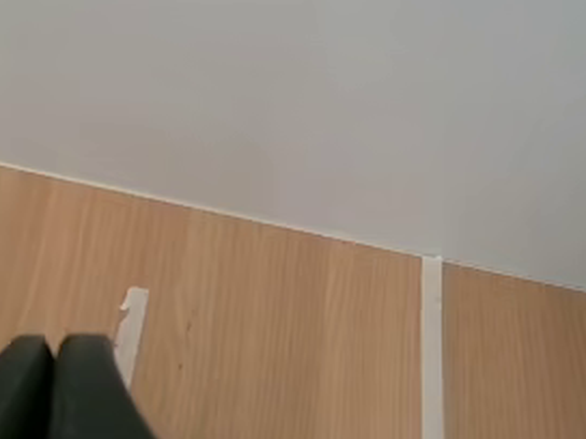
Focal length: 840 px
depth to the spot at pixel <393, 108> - 40.4 cm.
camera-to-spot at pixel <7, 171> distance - 47.4 cm.
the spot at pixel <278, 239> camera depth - 49.5 cm.
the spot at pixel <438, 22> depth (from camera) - 35.4 cm.
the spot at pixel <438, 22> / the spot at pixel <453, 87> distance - 4.2 cm.
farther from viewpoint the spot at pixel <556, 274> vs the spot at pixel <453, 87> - The spot at pixel <556, 274>.
